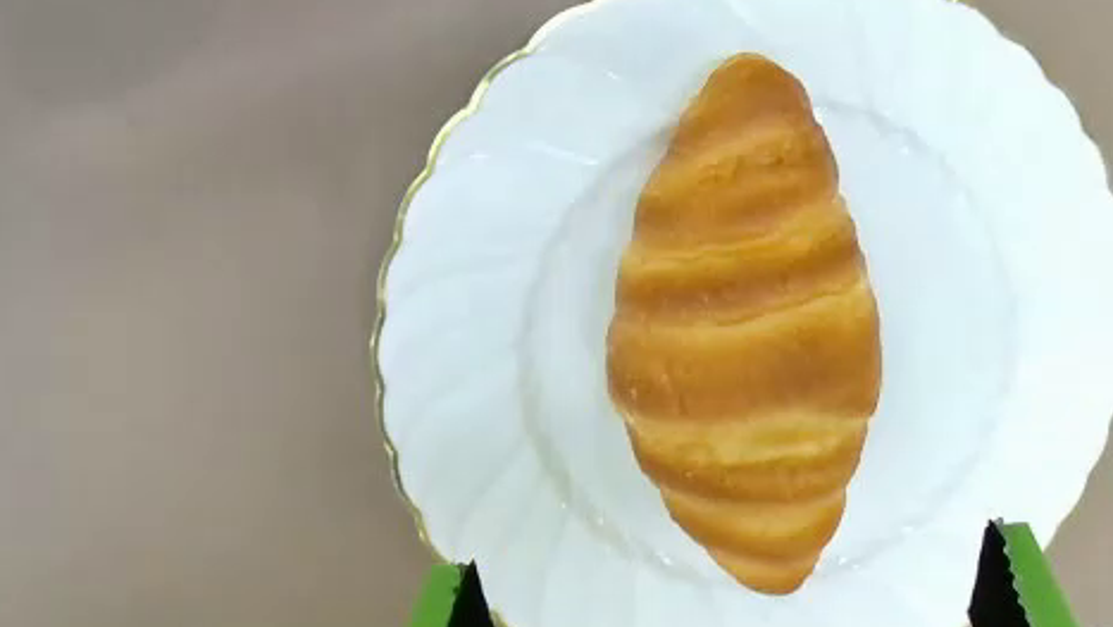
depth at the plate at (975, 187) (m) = 0.23
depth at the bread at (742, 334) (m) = 0.20
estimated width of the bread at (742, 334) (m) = 0.07
